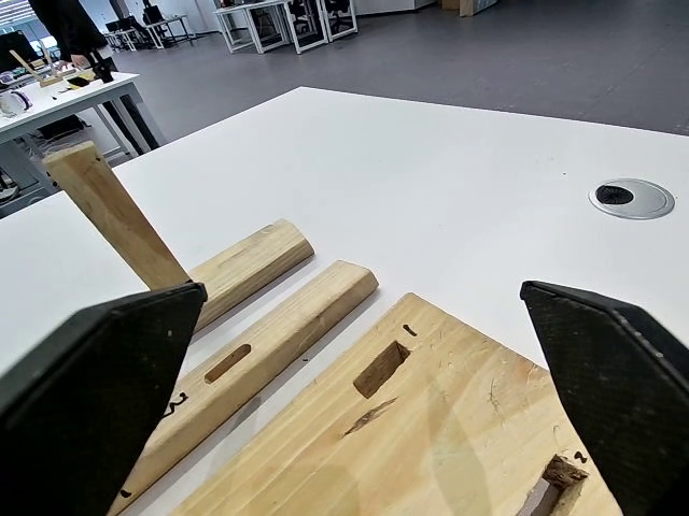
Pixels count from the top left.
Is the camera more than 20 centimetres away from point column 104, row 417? no
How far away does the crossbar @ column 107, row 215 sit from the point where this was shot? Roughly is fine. 20 centimetres
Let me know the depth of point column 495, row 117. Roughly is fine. 43 centimetres
